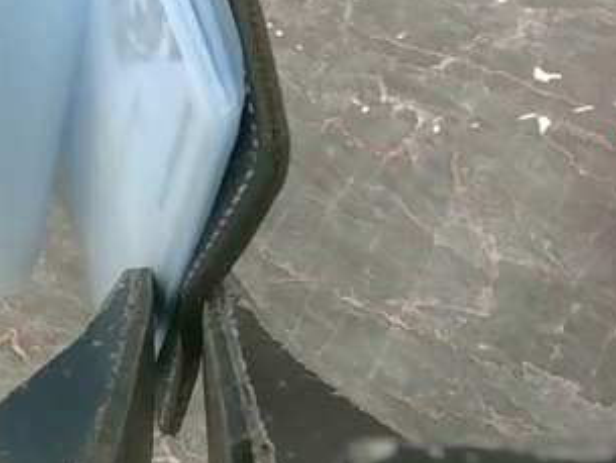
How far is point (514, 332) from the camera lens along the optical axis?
32.7 cm

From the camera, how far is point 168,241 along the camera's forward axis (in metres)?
0.134

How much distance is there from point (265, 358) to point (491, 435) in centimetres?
22.3

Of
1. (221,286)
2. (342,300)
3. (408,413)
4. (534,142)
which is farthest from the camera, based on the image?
(534,142)

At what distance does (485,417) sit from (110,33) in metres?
0.217

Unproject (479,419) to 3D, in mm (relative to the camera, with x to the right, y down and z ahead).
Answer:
(57, 64, 312)

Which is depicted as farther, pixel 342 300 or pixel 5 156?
pixel 342 300

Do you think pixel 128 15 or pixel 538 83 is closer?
pixel 128 15

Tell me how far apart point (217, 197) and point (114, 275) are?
37mm

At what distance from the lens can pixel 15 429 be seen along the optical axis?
7.9 centimetres

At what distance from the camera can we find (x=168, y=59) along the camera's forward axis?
12.7cm

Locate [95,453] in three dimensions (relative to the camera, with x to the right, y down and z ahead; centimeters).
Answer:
(-1.8, 1.9, 7.4)

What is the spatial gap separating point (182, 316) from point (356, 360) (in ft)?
0.661

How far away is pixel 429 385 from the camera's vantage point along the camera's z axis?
31.9 centimetres

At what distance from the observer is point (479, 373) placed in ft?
1.051

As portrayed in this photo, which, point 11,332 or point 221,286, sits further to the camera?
point 11,332

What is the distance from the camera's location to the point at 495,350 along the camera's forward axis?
324 millimetres

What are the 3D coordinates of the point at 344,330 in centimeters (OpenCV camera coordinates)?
(1.2, 3.6, 33.2)

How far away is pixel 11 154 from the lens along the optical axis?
0.157 metres

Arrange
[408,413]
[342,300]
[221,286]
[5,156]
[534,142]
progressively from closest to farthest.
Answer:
[221,286], [5,156], [408,413], [342,300], [534,142]

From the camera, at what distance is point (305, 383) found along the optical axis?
0.318ft

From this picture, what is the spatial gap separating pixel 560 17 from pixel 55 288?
247 mm

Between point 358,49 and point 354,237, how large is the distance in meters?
0.096
